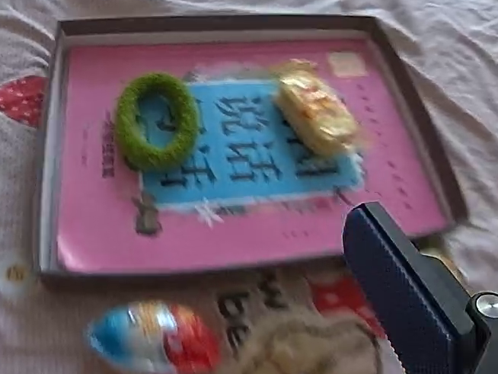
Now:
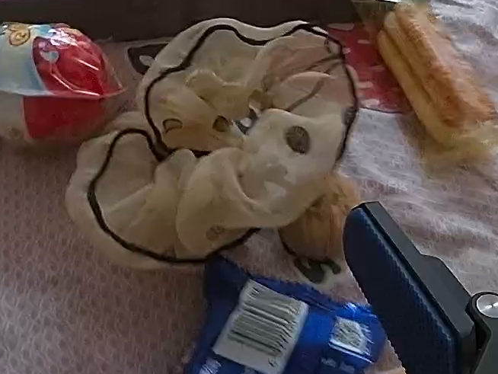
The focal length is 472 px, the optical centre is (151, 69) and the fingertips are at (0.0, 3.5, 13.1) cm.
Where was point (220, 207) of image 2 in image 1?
out of view
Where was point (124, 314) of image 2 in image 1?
out of view
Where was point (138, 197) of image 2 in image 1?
out of view
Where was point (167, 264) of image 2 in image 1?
out of view
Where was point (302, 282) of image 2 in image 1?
out of view
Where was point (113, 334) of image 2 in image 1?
out of view
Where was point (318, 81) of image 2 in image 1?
[356, 362]
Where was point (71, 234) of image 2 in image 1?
out of view
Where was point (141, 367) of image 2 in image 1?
out of view
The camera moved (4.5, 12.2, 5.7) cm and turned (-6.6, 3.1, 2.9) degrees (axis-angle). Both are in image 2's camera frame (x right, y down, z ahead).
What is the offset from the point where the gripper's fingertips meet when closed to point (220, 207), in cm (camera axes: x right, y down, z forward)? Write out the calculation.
Match in image 1: out of view, so can't triangulate
Estimated depth ≈ 13.4 cm
Right of the camera ≈ 2.0 cm
Down from the camera ≈ 4.1 cm
From the fingertips = (right, down, depth) - fingertips = (2.0, 4.1, 13.4) - (0.0, 3.5, 13.1) = (2.0, 0.6, 0.3) cm
Between the fingers? maybe
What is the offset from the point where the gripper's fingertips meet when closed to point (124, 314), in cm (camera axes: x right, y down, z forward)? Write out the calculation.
Match in image 1: out of view, so can't triangulate
Estimated depth ≈ 14.9 cm
Right of the camera ≈ -0.9 cm
Down from the camera ≈ 8.6 cm
From the fingertips = (right, down, depth) - fingertips = (-0.9, 8.6, 14.9) - (0.0, 3.5, 13.1) = (-0.9, 5.1, 1.8) cm
Between the fingers? no
